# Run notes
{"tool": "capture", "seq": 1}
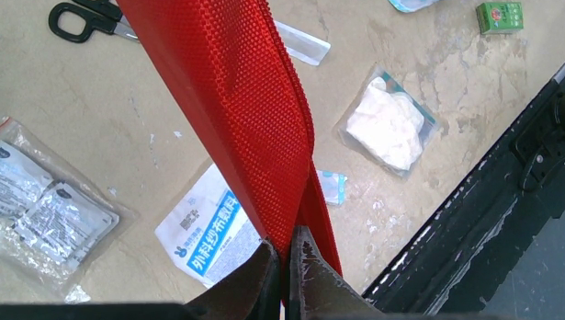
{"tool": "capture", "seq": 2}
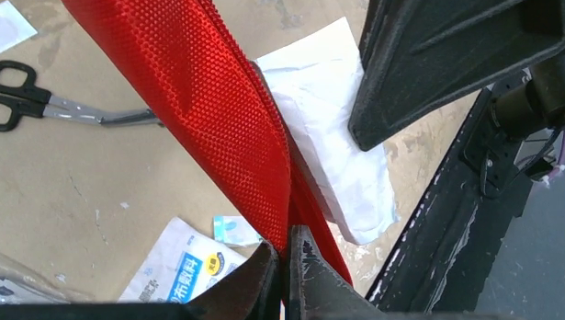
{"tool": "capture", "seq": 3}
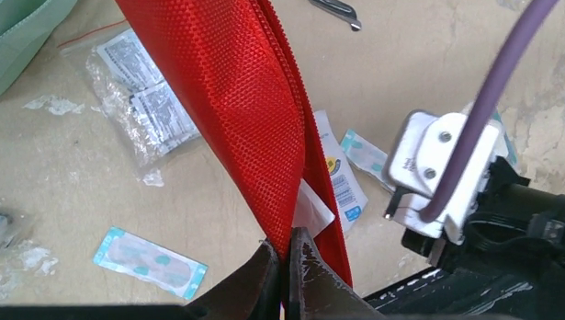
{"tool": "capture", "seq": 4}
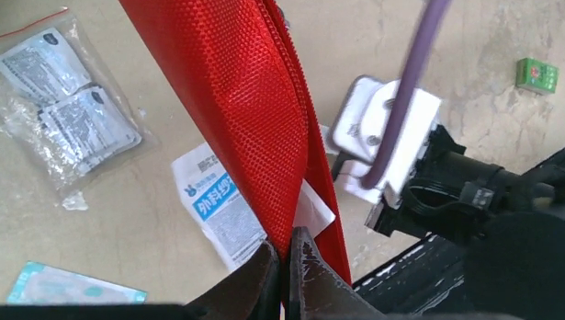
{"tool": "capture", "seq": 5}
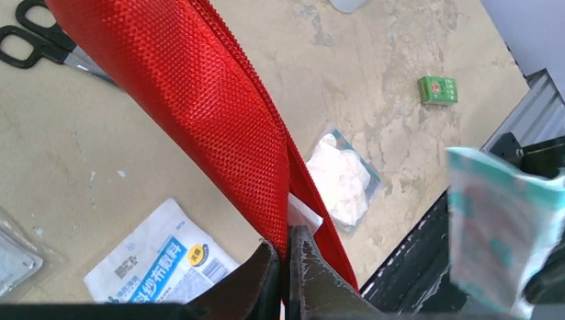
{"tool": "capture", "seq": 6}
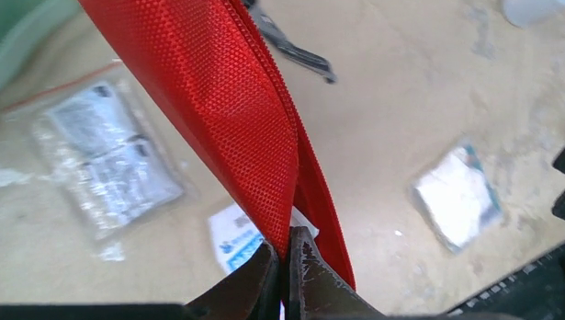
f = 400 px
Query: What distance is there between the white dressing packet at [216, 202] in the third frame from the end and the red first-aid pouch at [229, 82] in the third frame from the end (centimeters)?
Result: 24.3
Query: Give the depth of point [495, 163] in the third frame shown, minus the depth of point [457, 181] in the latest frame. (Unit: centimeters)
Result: -16.6
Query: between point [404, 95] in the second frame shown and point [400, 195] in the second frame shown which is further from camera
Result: point [400, 195] in the second frame shown
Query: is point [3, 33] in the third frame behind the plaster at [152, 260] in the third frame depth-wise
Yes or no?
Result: No
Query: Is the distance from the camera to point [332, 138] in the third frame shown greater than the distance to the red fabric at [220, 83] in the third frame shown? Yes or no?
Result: Yes
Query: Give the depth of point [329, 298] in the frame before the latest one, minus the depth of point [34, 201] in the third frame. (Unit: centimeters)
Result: -24.5
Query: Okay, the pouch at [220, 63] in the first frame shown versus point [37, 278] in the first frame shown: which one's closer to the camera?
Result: pouch at [220, 63] in the first frame shown
